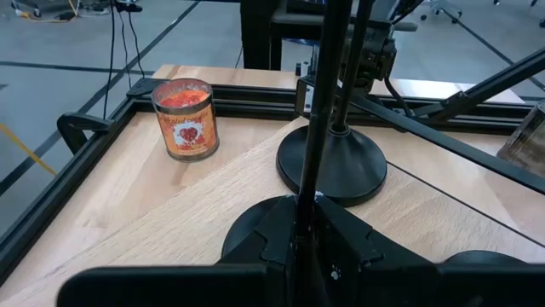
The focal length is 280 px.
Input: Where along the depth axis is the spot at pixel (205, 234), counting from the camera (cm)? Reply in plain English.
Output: The range from the camera to the spot at pixel (205, 234) is 13.9 cm.
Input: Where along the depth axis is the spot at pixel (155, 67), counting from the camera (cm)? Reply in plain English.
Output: The range from the camera to the spot at pixel (155, 67) is 236.5 cm.
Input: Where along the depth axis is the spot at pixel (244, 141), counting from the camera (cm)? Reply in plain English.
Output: The range from the camera to the spot at pixel (244, 141) is 42.0 cm.
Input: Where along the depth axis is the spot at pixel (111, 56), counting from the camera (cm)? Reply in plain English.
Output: The range from the camera to the spot at pixel (111, 56) is 245.7 cm.
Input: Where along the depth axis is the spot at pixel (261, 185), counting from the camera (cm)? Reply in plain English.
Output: The range from the camera to the spot at pixel (261, 185) is 16.4 cm.
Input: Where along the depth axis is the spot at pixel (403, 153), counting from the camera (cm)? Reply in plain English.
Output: The range from the camera to the spot at pixel (403, 153) is 41.2 cm.
